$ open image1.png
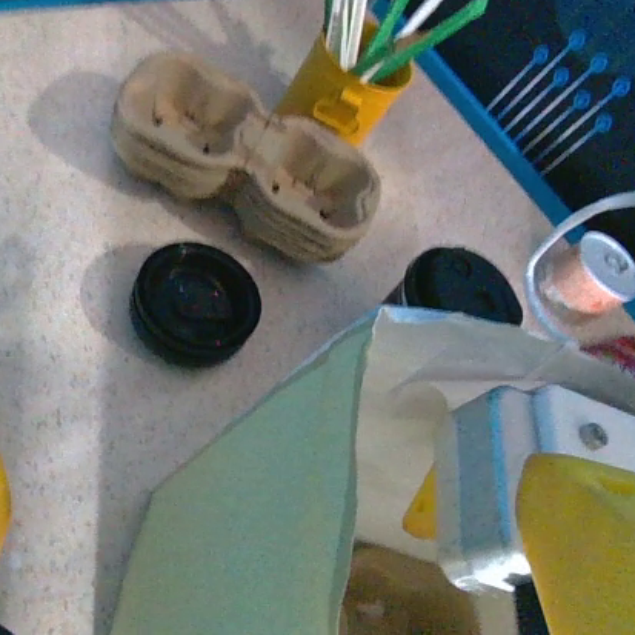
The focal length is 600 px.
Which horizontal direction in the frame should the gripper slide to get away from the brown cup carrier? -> Right
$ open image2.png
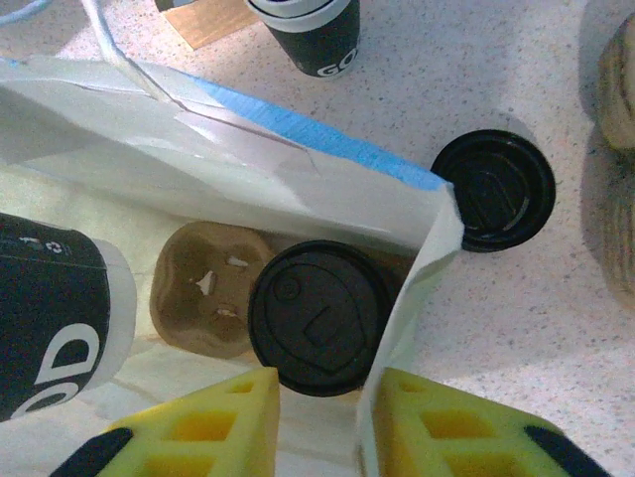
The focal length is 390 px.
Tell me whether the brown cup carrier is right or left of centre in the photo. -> Left
